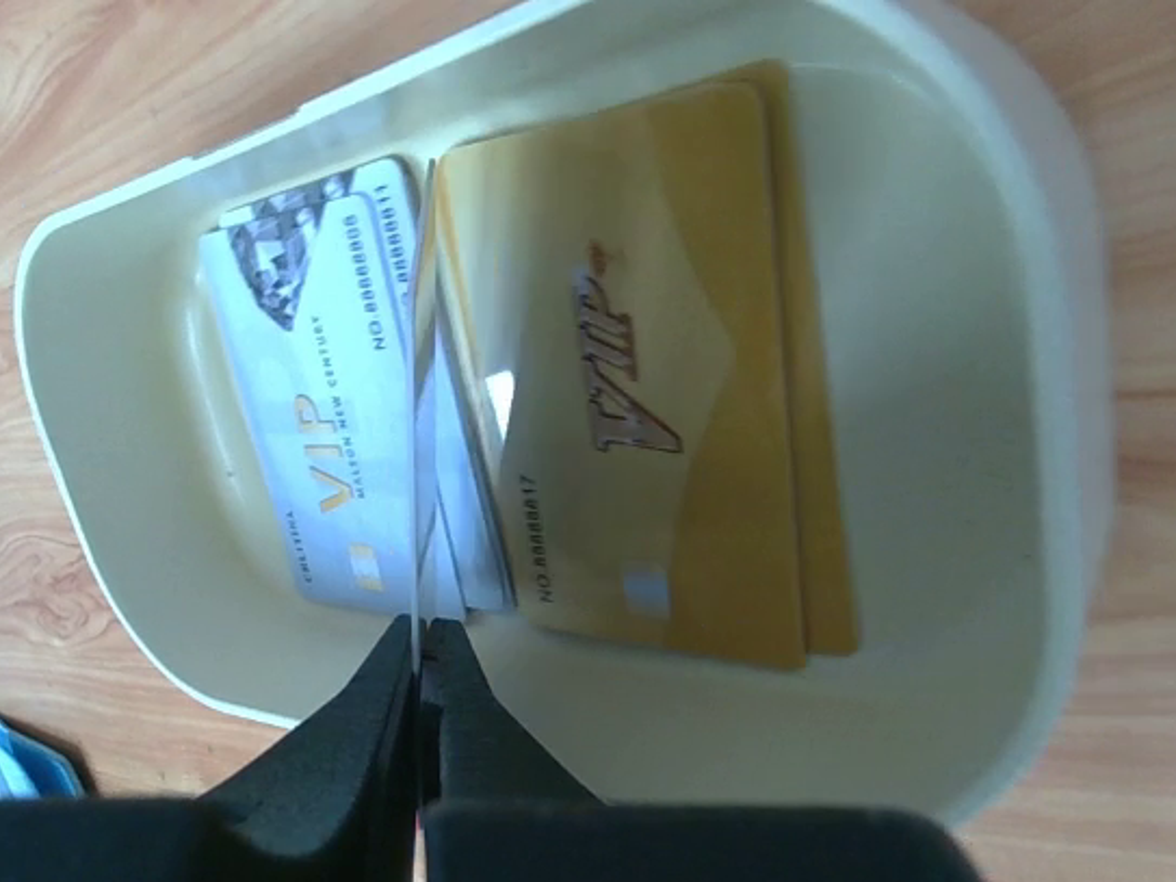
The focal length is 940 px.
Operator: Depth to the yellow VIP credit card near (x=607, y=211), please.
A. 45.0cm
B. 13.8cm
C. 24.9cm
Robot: B
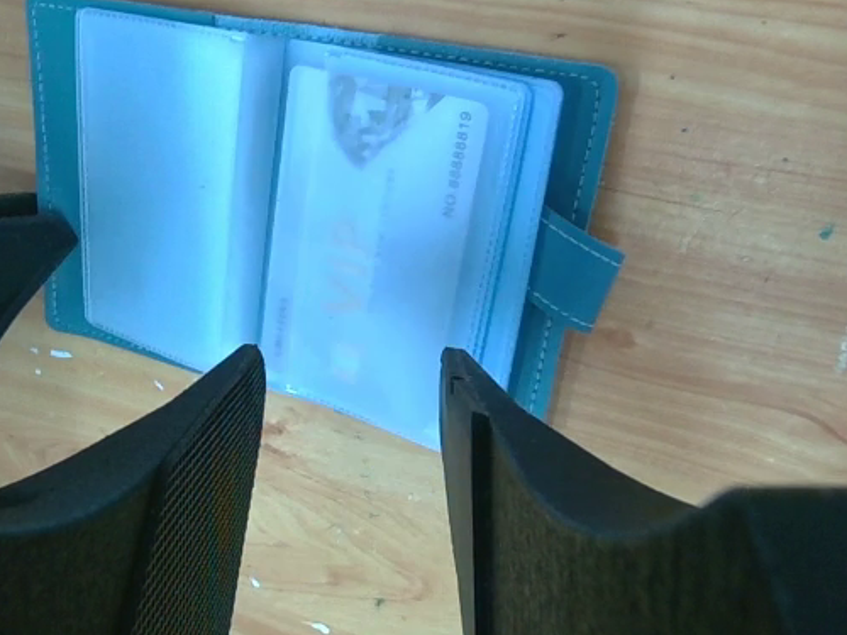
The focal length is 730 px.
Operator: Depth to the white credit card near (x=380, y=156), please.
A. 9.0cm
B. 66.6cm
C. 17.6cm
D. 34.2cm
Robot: C
